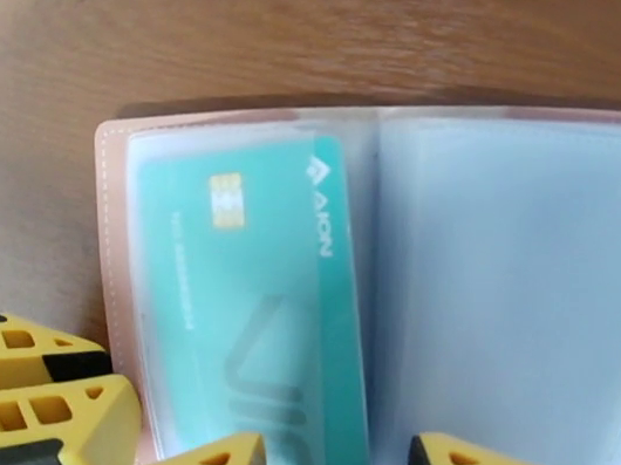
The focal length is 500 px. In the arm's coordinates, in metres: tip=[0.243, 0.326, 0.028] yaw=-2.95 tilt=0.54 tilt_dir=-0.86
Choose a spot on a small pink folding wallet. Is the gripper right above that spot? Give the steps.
Small pink folding wallet: at (544, 277)
Going straight down, the gripper lands at: (368, 434)
Error right in the image ≈ 0.034 m
Error up in the image ≈ 0.032 m
Image right, in the arm's axes = (cos(yaw), sin(yaw)) = (cos(-2.95), sin(-2.95)) = (-0.982, -0.190)
Image up, in the arm's axes = (-sin(yaw), cos(yaw)) = (0.190, -0.982)
Move = error right × image right + error up × image up = 0.034 × (-0.982, -0.190) + 0.032 × (0.190, -0.982) = (-0.027, -0.038) m
Goal = tip + move = (0.243, 0.326) + (-0.027, -0.038) = (0.216, 0.288) m
Distance to move = √((-0.027)² + (-0.038)²) = 0.047 m
Lined up (within 0.02 m)? 0.047 ≥ 0.02, so no
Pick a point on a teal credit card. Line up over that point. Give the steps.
Teal credit card: at (247, 288)
Going straight down, the gripper lands at: (368, 434)
Error right in the image ≈ -0.026 m
Error up in the image ≈ 0.029 m
Image right, in the arm's axes = (cos(yaw), sin(yaw)) = (cos(-2.95), sin(-2.95)) = (-0.982, -0.190)
Image up, in the arm's axes = (-sin(yaw), cos(yaw)) = (0.190, -0.982)
Move = error right × image right + error up × image up = -0.026 × (-0.982, -0.190) + 0.029 × (0.190, -0.982) = (0.031, -0.024) m
Goal = tip + move = (0.243, 0.326) + (0.031, -0.024) = (0.274, 0.302) m
Distance to move = √(0.031² + (-0.024)²) = 0.039 m
Already lined up (within 0.02 m)? 0.039 ≥ 0.02, so no
